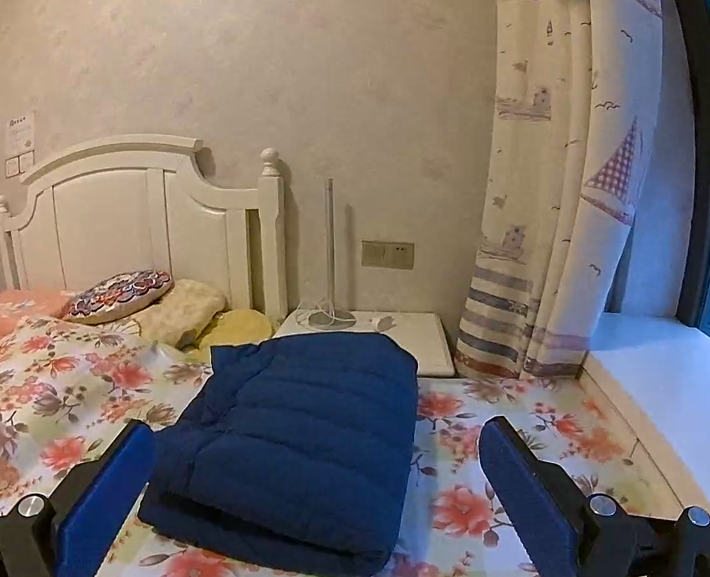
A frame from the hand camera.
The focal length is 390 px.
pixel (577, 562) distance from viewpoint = 5.5 cm
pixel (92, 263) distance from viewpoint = 139.0 cm
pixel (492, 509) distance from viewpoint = 37.4 cm
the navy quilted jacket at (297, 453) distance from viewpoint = 29.1 cm
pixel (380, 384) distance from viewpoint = 41.1 cm
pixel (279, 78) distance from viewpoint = 117.6 cm
